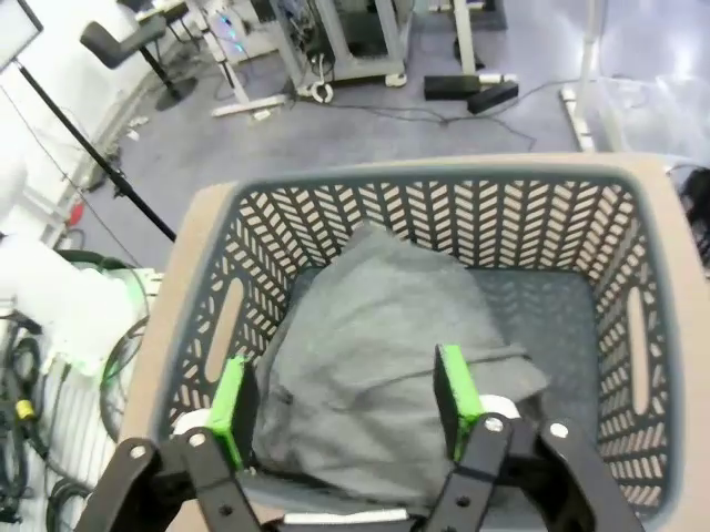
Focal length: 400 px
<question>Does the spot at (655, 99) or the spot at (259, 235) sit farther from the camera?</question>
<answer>spot at (655, 99)</answer>
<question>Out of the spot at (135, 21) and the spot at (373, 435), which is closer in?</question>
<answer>spot at (373, 435)</answer>
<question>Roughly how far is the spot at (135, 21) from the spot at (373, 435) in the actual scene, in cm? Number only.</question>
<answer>363</answer>
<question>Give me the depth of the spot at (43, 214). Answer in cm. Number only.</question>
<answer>207</answer>
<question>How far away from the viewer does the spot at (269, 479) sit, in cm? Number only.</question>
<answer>27</answer>
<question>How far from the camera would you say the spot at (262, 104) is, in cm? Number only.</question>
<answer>209</answer>
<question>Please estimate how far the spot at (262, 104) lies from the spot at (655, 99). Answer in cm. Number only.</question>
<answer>206</answer>
